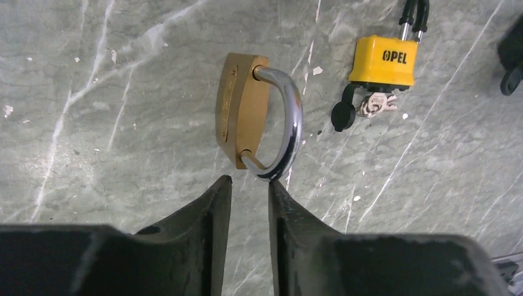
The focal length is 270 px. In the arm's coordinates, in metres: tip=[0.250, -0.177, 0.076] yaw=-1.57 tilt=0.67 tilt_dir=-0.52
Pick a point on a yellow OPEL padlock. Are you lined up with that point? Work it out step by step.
Yellow OPEL padlock: pixel (382, 73)
Going straight down, the gripper lands at: (222, 146)
Gap right in the picture ≈ 0.117 m
Gap up in the picture ≈ 0.056 m
Picture right, in the arm's axes = (cos(yaw), sin(yaw)) = (cos(-1.57), sin(-1.57)) = (0.001, -1.000)
Picture up, in the arm's axes = (-sin(yaw), cos(yaw)) = (1.000, 0.001)
Move = gap right × picture right + gap up × picture up = 0.117 × (0.001, -1.000) + 0.056 × (1.000, 0.001) = (0.056, -0.117) m
New position = tip + move = (0.250, -0.177) + (0.056, -0.117) = (0.306, -0.294) m
Distance to move = √(0.056² + (-0.117)²) = 0.130 m
Lined up (within 0.02 m)? 0.130 ≥ 0.02, so no
